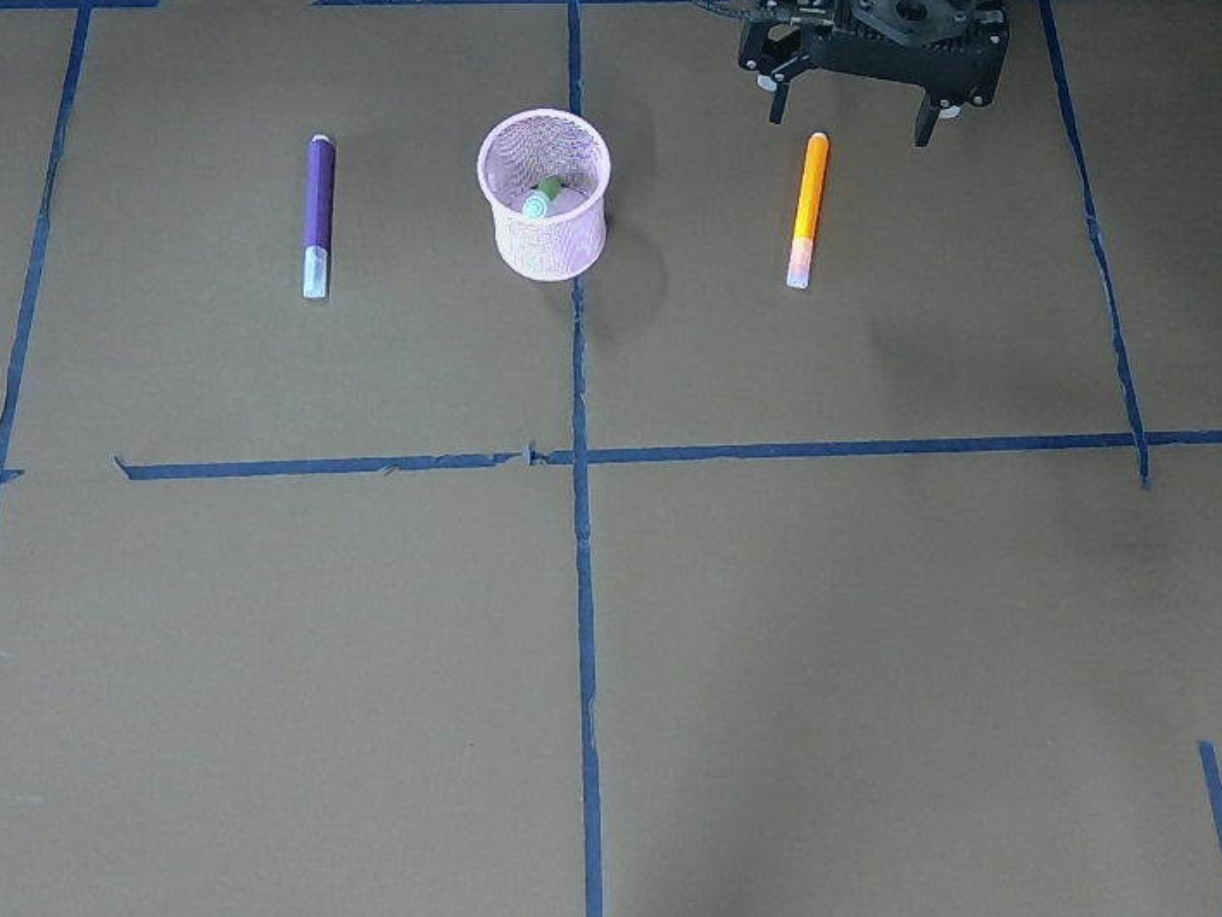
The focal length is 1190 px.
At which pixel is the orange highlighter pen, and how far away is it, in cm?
(815, 175), 92.7 cm
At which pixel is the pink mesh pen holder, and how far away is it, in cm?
(546, 171), 90.1 cm
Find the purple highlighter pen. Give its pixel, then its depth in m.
(320, 194), 0.901 m
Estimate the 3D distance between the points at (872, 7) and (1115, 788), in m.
0.52
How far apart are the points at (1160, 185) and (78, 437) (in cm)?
83.2
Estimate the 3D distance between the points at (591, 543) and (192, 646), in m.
0.27
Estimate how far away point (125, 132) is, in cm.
92.3
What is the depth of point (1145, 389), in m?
0.88
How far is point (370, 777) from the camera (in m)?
0.75
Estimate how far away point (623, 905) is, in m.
0.72
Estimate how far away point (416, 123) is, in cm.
93.9
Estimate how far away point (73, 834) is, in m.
0.73
